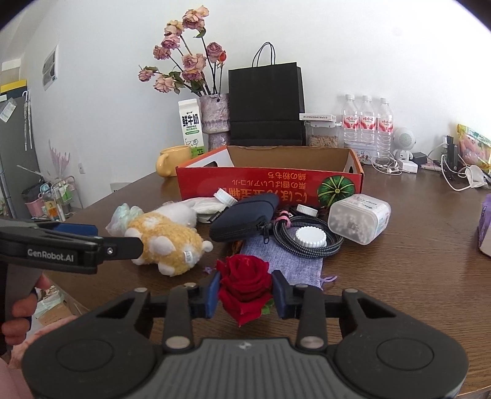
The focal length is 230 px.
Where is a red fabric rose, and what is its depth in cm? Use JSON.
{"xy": [244, 291], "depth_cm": 11.9}
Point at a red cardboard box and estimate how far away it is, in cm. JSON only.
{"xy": [292, 172], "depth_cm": 33.8}
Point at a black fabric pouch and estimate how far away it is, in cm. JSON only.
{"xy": [246, 219], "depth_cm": 25.1}
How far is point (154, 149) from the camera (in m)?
1.08
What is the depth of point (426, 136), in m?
0.60
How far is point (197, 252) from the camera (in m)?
0.24
